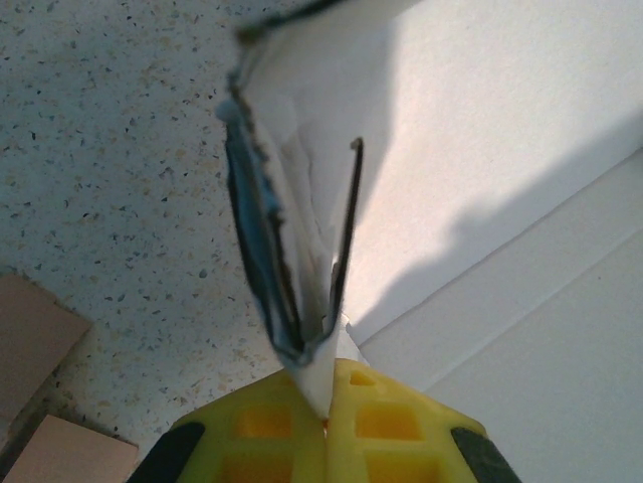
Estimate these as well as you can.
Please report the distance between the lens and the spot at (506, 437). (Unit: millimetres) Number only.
155
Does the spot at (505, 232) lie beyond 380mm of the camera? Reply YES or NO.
NO
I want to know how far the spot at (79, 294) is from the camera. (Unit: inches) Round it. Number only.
6
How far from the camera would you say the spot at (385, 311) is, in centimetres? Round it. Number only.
16
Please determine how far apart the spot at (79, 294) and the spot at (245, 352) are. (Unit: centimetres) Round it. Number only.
7
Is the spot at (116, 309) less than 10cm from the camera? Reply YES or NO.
NO
